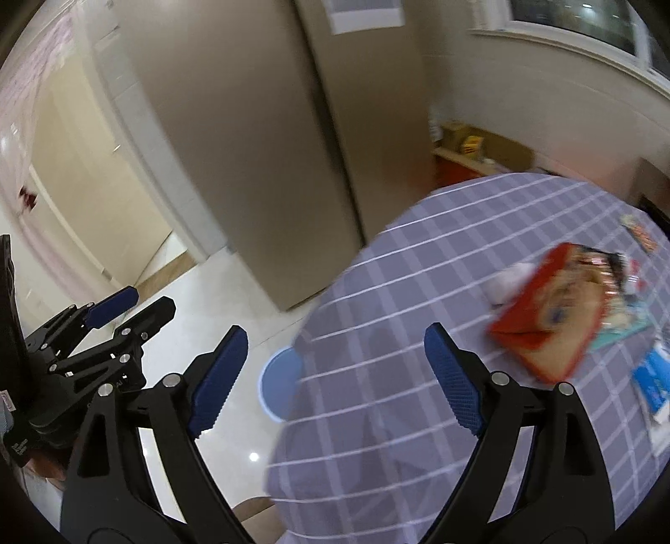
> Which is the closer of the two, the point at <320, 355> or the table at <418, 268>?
the point at <320, 355>
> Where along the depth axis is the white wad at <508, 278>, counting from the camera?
around 17.8 cm
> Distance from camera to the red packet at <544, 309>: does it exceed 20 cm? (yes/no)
no
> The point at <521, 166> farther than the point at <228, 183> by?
around 27.1 cm
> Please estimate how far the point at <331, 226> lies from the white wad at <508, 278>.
around 79.1 cm
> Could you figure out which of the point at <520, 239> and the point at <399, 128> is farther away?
the point at <399, 128>
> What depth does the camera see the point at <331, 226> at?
around 94.1 cm
